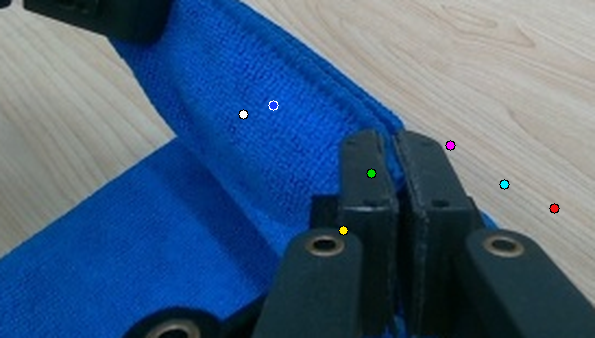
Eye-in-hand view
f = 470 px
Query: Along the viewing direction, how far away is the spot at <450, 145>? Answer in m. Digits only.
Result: 0.216
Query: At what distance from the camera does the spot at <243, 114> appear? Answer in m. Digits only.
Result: 0.146
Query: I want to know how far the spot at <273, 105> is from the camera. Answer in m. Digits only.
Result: 0.134
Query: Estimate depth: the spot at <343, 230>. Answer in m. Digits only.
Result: 0.076
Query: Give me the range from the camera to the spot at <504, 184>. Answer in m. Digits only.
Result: 0.199
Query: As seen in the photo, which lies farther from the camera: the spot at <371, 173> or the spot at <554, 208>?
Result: spot at <554, 208>
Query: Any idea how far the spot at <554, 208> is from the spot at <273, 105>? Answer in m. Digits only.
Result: 0.131
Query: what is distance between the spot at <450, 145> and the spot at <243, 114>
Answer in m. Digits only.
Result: 0.113
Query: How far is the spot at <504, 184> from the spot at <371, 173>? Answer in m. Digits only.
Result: 0.138
